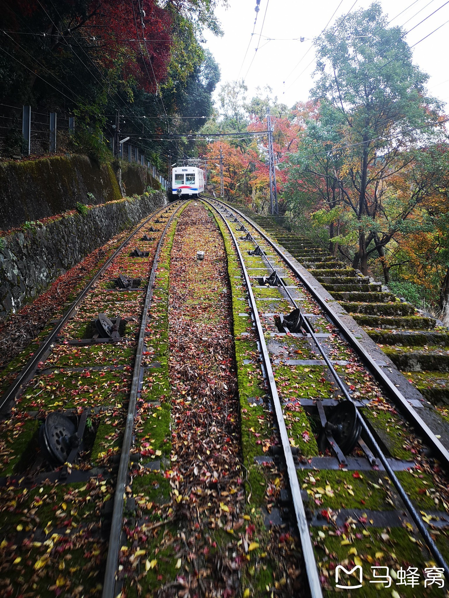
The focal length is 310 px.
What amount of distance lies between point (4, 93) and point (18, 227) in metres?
6.87

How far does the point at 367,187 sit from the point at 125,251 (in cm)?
1401

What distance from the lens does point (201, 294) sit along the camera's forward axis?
7836mm

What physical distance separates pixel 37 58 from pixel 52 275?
916 centimetres

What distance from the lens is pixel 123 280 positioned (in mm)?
7633

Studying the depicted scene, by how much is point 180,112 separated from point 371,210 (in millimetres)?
18540

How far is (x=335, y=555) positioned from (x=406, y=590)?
1.61ft

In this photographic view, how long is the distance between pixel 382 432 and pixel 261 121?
36898 mm

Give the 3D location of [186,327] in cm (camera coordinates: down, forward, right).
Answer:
(57, 621, -77)

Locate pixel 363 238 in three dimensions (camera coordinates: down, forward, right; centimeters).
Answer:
(-299, 1520, 691)

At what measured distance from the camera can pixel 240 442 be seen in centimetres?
360

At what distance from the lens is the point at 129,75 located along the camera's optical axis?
1433 centimetres

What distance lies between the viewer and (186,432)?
12.5ft

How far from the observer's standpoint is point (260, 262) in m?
9.88

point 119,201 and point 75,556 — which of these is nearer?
point 75,556

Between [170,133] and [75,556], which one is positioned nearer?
[75,556]

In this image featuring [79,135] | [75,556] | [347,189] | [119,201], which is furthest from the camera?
[347,189]

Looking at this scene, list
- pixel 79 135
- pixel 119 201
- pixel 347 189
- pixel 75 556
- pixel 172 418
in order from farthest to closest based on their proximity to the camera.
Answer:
pixel 347 189
pixel 119 201
pixel 79 135
pixel 172 418
pixel 75 556

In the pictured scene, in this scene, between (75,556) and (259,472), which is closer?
(75,556)

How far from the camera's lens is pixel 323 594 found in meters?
2.17

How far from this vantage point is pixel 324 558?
7.81ft

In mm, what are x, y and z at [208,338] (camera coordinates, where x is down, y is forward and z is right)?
(745, 5809, -307)

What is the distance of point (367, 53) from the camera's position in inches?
476
